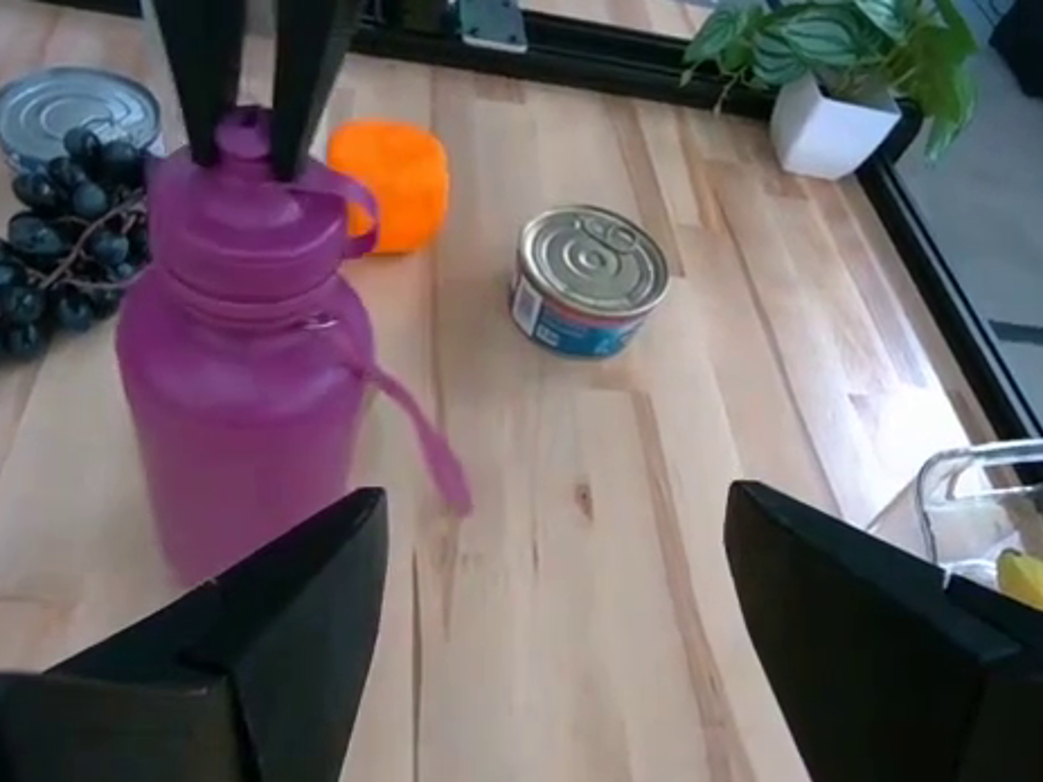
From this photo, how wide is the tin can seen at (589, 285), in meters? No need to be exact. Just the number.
0.08
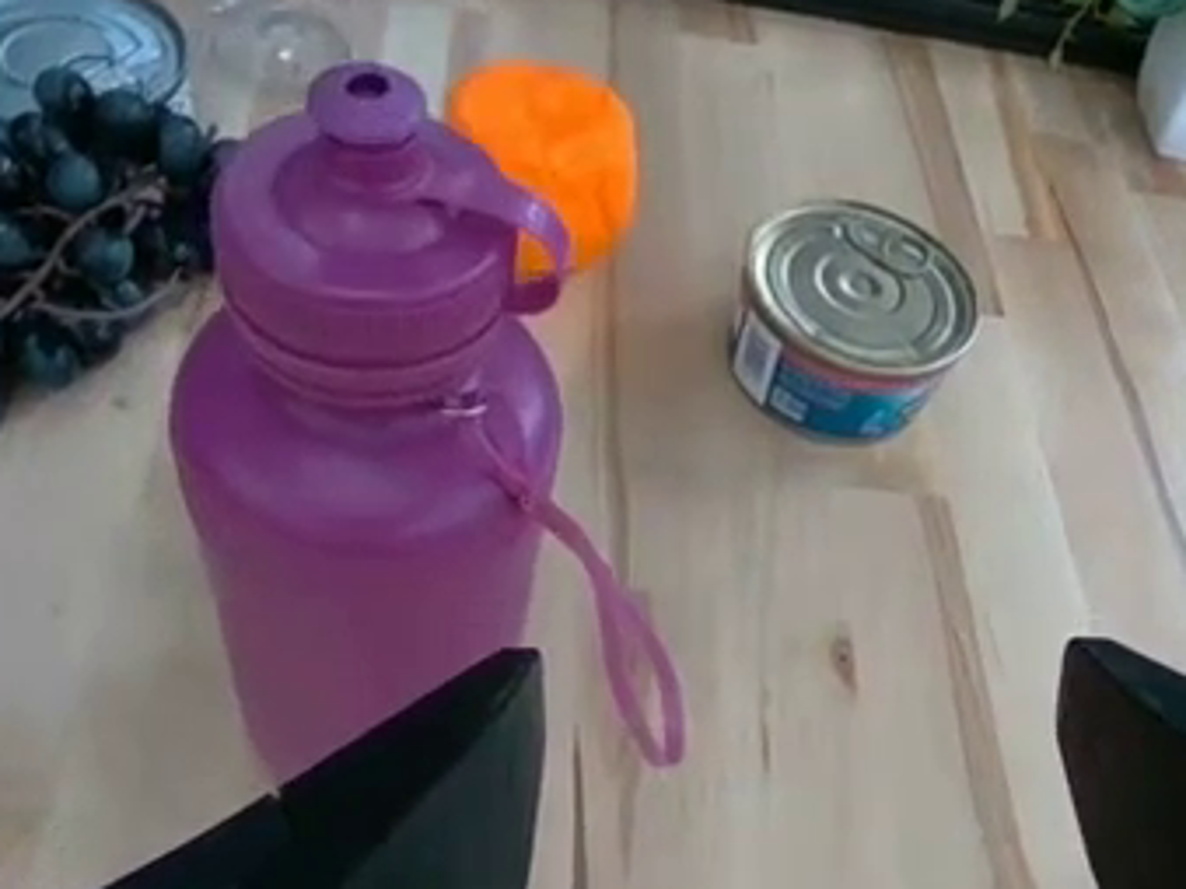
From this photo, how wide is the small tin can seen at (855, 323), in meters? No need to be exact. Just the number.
0.08
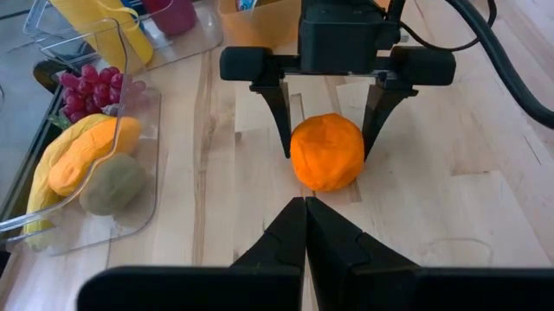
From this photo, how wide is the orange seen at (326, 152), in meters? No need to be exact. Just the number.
0.07
